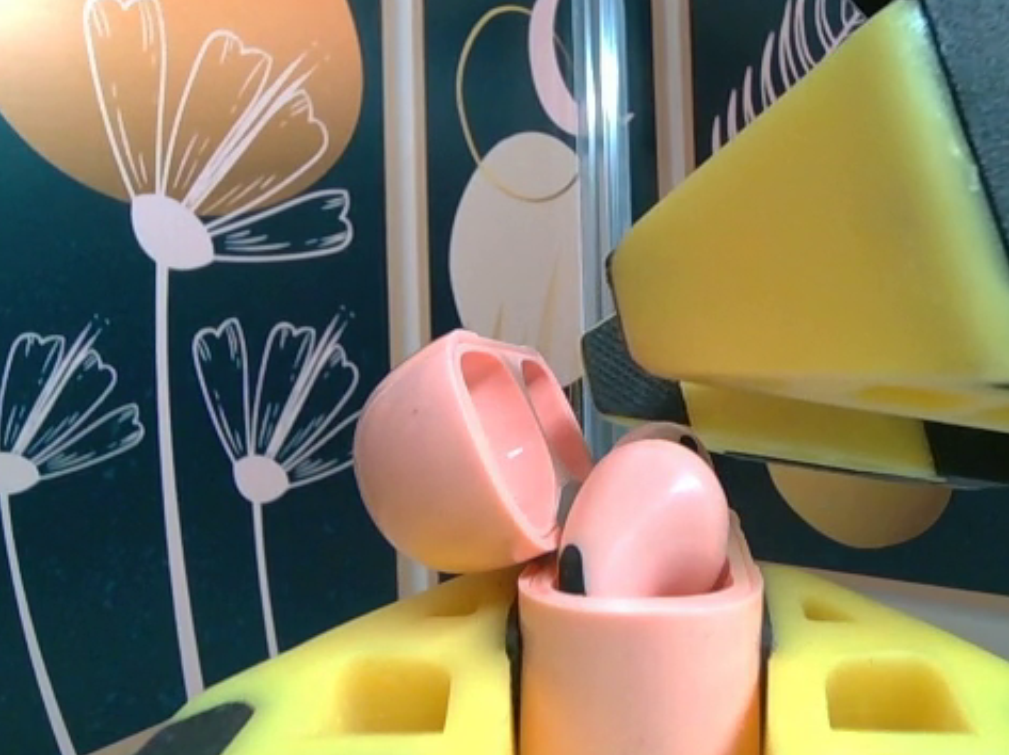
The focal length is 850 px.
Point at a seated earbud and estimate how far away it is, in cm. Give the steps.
Location: (645, 534)
Endpoints: (568, 517), (728, 517)
Apparent size = 728 − 568 = 160 px
Actual size ≈ 1.4 cm
Depth = focal length × actual size / apparent size = 850 × 1.4 / 160 = 7.4 cm
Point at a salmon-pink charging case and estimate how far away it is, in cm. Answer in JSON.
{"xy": [470, 444], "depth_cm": 7.3}
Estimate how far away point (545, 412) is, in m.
0.094
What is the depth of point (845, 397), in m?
0.088
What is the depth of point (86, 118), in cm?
47.9
